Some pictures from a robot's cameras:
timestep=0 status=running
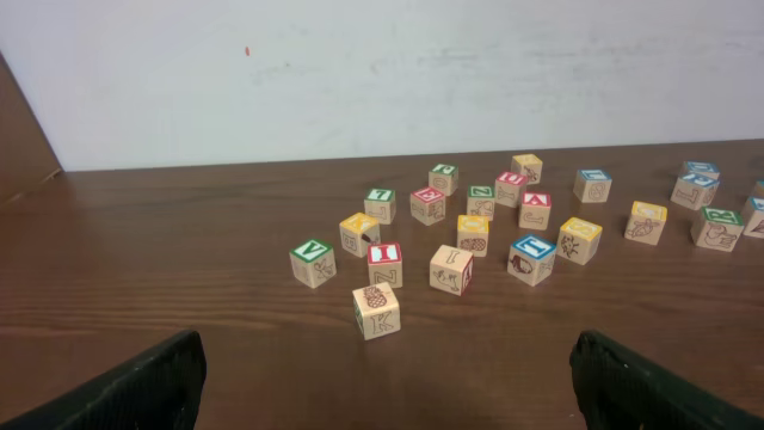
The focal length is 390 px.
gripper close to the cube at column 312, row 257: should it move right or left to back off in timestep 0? Right.
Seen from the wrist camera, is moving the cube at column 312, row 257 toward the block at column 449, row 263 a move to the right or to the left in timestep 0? Right.
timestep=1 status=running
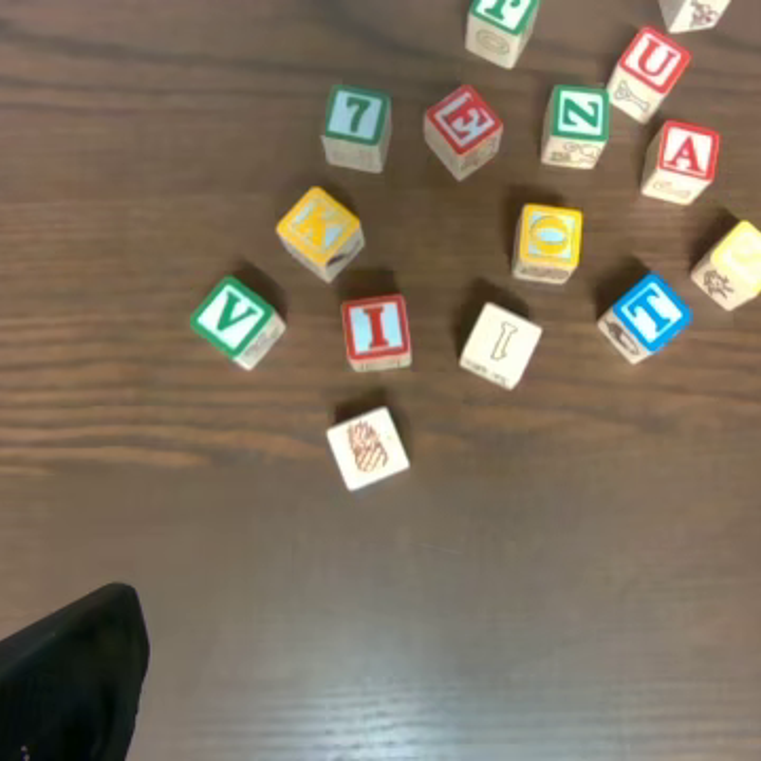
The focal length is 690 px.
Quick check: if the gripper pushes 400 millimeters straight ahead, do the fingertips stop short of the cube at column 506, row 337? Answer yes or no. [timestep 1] No.
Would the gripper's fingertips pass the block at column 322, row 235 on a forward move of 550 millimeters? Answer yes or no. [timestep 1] Yes.
